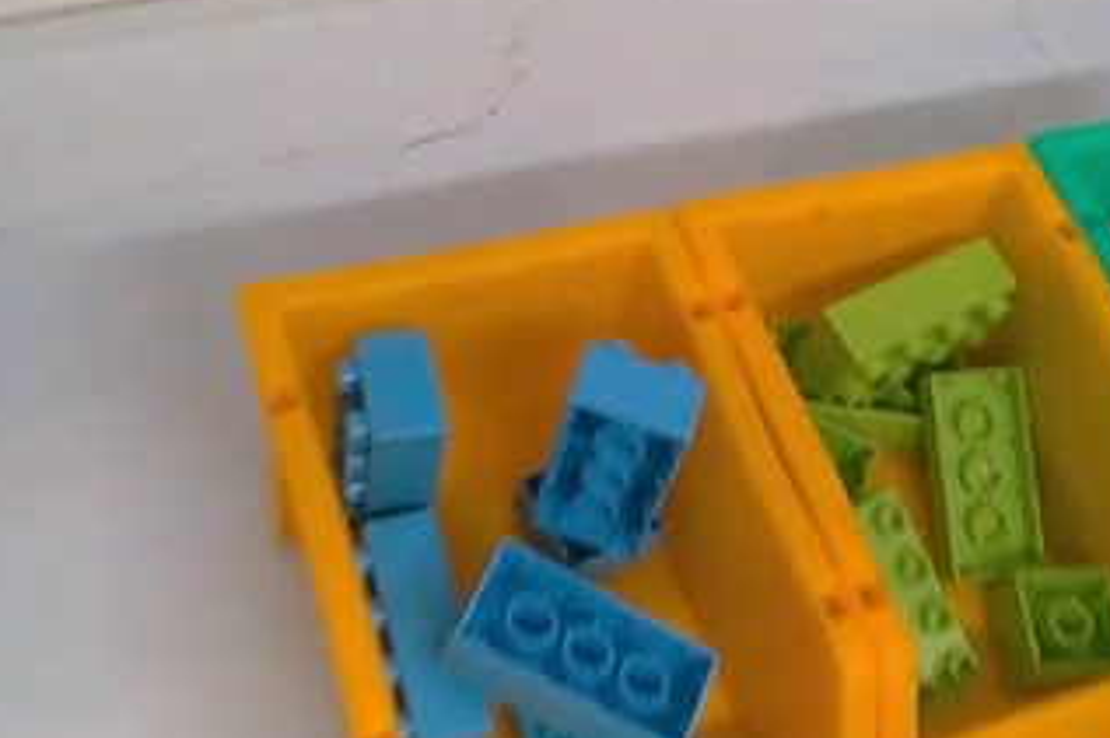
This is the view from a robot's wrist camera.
- Suppose the lime green lego at (943, 652) and the blue lego at (555, 645) trade spots. Would the lime green lego at (943, 652) then be the one farther left in the image? Answer in JSON.
- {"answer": "yes"}
- If the gripper were lined up over the blue lego at (555, 645) but meant to reach the lime green lego at (943, 652), which way should it shift in the image, left or right? Answer in JSON.
- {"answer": "right"}
